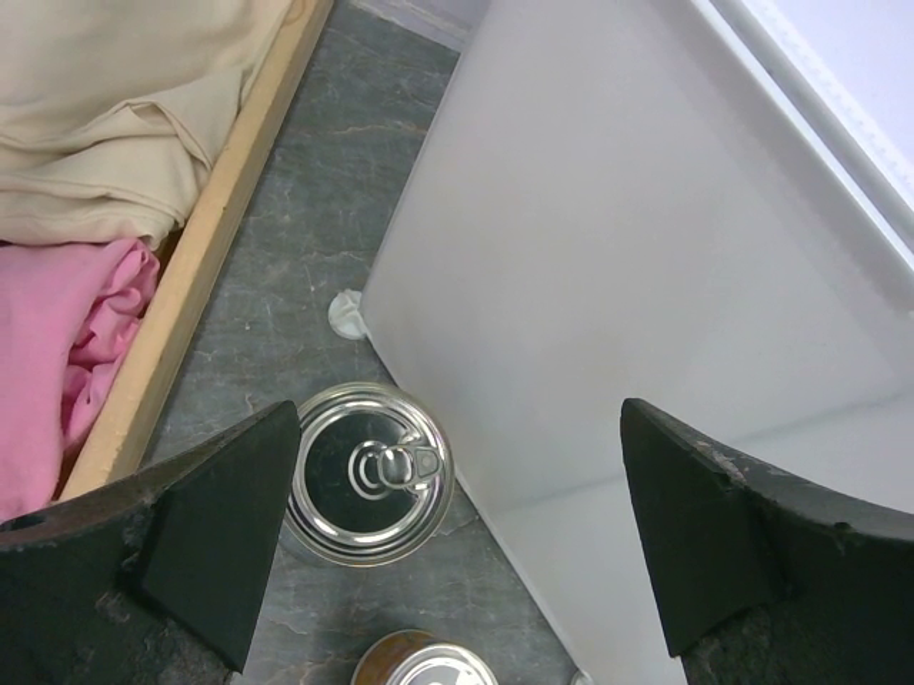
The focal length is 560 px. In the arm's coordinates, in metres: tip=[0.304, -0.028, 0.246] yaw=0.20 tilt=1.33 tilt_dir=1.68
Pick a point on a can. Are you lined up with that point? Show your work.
Can: at (373, 481)
Where the gripper would land if it went straight down: (364, 493)
Gap right in the picture ≈ 0.004 m
Gap up in the picture ≈ 0.005 m
Picture right, in the arm's axes = (cos(yaw), sin(yaw)) = (cos(0.20), sin(0.20)) = (0.980, 0.199)
Picture up, in the arm's axes = (-sin(yaw), cos(yaw)) = (-0.199, 0.980)
Move = gap right × picture right + gap up × picture up = 0.004 × (0.980, 0.199) + 0.005 × (-0.199, 0.980) = (0.003, 0.006) m
Goal = tip + move = (0.304, -0.028) + (0.003, 0.006) = (0.307, -0.022) m
Length of the move = √(0.003² + 0.006²) = 0.007 m
Lined up (within 0.02 m)? 0.007 < 0.02, so yes
